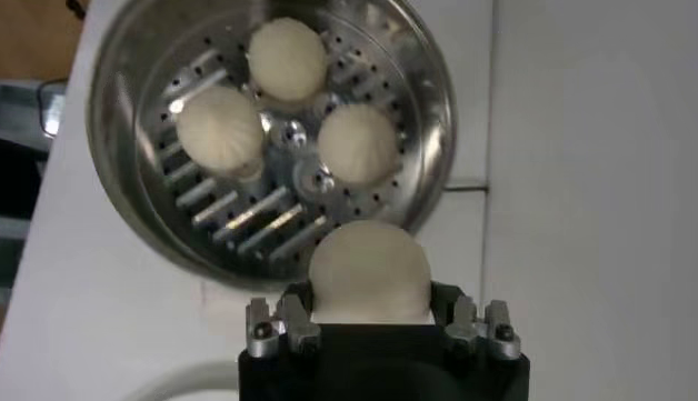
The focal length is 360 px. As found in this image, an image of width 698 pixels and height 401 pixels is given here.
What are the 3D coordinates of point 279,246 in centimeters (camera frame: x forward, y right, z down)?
(35.0, -6.6, 4.4)

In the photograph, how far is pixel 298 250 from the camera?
0.352 meters

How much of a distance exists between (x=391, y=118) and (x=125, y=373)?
0.438 metres

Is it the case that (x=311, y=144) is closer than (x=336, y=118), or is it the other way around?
(x=336, y=118)

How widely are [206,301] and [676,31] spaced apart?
44.1 cm

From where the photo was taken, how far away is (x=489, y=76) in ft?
1.922

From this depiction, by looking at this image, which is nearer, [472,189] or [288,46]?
[288,46]

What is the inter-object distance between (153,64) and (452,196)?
1.342 ft

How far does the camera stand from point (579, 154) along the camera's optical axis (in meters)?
0.380

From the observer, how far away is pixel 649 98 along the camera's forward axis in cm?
31.1

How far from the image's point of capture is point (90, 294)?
0.449 m

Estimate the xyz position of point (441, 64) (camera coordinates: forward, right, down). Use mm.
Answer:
(321, 82, -120)

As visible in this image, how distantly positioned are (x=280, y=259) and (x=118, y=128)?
0.180 meters

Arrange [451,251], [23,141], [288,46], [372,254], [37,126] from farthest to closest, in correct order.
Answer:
[37,126]
[23,141]
[451,251]
[288,46]
[372,254]

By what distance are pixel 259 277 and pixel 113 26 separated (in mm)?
238

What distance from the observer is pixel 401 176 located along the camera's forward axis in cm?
37.4

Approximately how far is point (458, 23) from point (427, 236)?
353 millimetres

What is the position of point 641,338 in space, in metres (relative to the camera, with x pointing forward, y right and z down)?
(0.282, 0.233, 0.109)

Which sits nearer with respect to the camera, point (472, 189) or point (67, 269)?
point (67, 269)

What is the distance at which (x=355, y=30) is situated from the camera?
1.279 feet

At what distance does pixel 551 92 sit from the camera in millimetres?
440

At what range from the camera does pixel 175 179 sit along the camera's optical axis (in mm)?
345

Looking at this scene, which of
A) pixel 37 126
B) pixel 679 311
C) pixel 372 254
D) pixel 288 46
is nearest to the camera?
pixel 372 254
